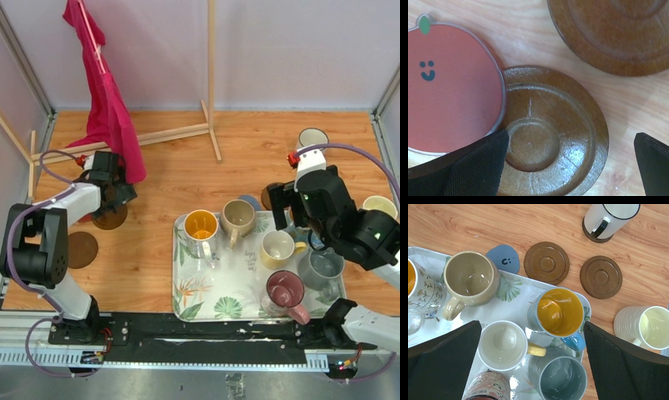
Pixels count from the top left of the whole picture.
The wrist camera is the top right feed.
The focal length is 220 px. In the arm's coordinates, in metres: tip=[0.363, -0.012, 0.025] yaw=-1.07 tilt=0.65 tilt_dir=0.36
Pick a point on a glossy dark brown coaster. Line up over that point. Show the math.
Glossy dark brown coaster: at (554, 106)
Spot straight below the gripper: (568, 133)
Error right in the picture ≈ -0.010 m
Error up in the picture ≈ 0.019 m
Picture right, in the arm's axes = (cos(yaw), sin(yaw)) = (cos(-1.07), sin(-1.07)) = (0.480, -0.877)
Picture up, in the arm's axes = (-sin(yaw), cos(yaw)) = (0.877, 0.480)
Move = error right × picture right + error up × picture up = -0.010 × (0.480, -0.877) + 0.019 × (0.877, 0.480) = (0.012, 0.018) m
Goal = tip + move = (0.363, -0.012) + (0.012, 0.018) = (0.375, 0.006) m
Distance to move = √(0.012² + 0.018²) = 0.022 m
Already lined up (within 0.02 m)? 0.022 ≥ 0.02, so no
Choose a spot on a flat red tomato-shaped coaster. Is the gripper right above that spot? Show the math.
Flat red tomato-shaped coaster: at (433, 89)
Spot straight below the gripper: (568, 133)
Error right in the picture ≈ -0.087 m
Error up in the picture ≈ 0.031 m
Picture right, in the arm's axes = (cos(yaw), sin(yaw)) = (cos(-1.07), sin(-1.07)) = (0.480, -0.877)
Picture up, in the arm's axes = (-sin(yaw), cos(yaw)) = (0.877, 0.480)
Move = error right × picture right + error up × picture up = -0.087 × (0.480, -0.877) + 0.031 × (0.877, 0.480) = (-0.015, 0.091) m
Goal = tip + move = (0.363, -0.012) + (-0.015, 0.091) = (0.348, 0.079) m
Distance to move = √((-0.015)² + 0.091²) = 0.092 m
Lined up (within 0.02 m)? 0.092 ≥ 0.02, so no
